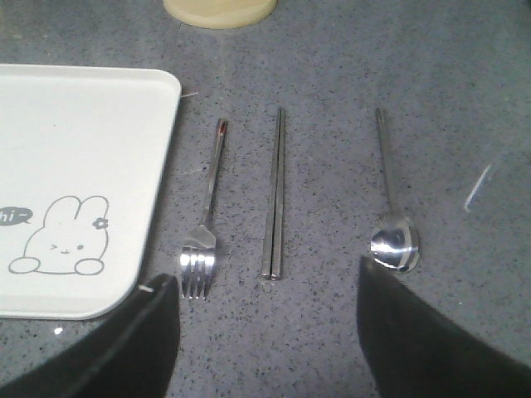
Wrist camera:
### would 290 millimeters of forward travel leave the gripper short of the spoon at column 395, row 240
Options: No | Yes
No

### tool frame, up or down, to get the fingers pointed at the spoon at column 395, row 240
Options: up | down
down

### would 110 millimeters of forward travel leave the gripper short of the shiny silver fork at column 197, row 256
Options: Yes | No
Yes

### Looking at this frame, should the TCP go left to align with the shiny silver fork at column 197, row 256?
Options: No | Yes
Yes

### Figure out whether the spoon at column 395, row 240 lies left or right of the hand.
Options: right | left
right

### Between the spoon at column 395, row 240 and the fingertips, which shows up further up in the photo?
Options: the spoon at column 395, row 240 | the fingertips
the spoon at column 395, row 240

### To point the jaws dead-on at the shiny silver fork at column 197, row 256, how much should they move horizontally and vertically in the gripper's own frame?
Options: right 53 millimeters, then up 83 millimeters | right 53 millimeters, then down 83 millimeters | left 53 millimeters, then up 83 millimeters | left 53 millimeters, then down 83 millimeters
left 53 millimeters, then down 83 millimeters

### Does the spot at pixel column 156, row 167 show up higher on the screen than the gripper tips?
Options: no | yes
yes

